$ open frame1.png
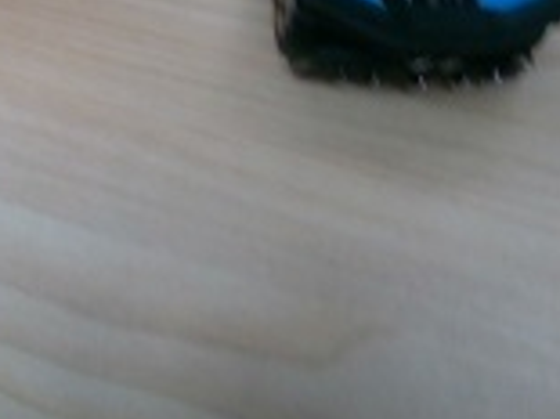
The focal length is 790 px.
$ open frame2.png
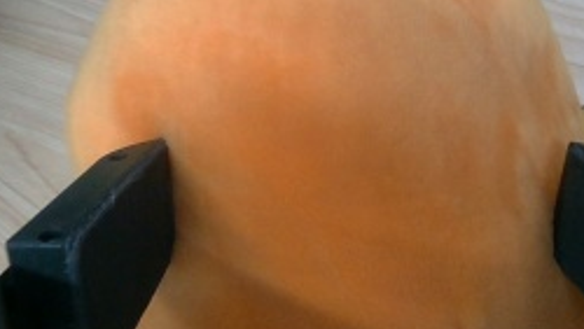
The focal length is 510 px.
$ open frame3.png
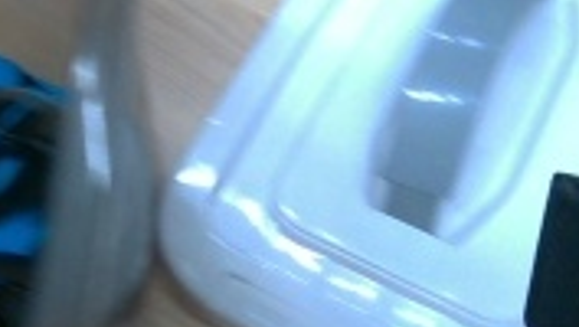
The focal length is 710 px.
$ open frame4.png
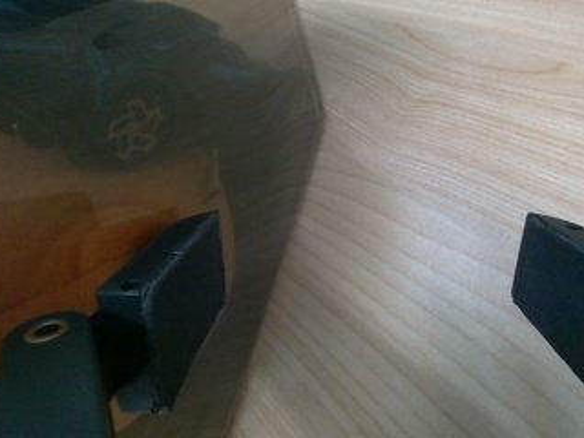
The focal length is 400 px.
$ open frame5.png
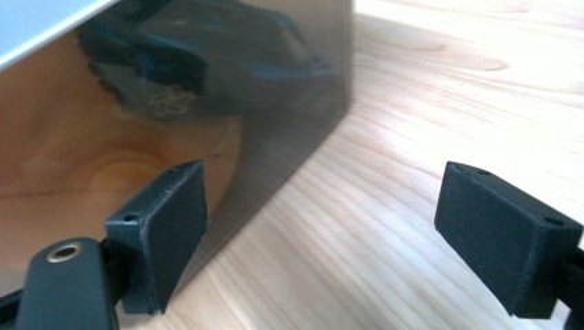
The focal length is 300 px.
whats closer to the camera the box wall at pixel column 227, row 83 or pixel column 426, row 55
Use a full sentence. Out of the box wall at pixel column 227, row 83 and pixel column 426, row 55, closest to the camera is the box wall at pixel column 227, row 83.
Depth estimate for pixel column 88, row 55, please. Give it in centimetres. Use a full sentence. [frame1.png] Pixel column 88, row 55 appears at a camera distance of 19.7 cm.
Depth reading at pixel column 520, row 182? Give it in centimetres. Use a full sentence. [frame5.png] The camera is separated from pixel column 520, row 182 by 14.1 cm.
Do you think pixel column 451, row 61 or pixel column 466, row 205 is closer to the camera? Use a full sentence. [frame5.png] In the comparison between pixel column 451, row 61 and pixel column 466, row 205, the closer to the camera is pixel column 466, row 205.
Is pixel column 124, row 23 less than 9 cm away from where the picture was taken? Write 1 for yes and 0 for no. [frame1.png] 0
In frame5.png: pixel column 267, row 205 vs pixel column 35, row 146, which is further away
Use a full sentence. Looking at pixel column 267, row 205 and pixel column 35, row 146, the one further back is pixel column 267, row 205.
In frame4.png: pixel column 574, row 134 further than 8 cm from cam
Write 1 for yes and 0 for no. 1
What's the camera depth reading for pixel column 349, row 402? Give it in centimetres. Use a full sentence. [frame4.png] The range from the camera to pixel column 349, row 402 is 12.4 cm.
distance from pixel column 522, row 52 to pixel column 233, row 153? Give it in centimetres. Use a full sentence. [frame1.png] The distance separating pixel column 522, row 52 and pixel column 233, row 153 is roughly 7.0 cm.
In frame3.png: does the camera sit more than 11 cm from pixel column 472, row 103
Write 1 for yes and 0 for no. 1
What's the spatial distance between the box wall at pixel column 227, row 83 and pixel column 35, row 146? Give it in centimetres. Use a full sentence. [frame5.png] A straight line from the box wall at pixel column 227, row 83 to pixel column 35, row 146 would be 6.7 cm long.
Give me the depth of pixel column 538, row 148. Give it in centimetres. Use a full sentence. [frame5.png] The distance from the camera to pixel column 538, row 148 comes out to 14.8 cm.
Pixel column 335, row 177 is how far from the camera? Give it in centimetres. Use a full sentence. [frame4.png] The camera depth at pixel column 335, row 177 is 17.9 cm.
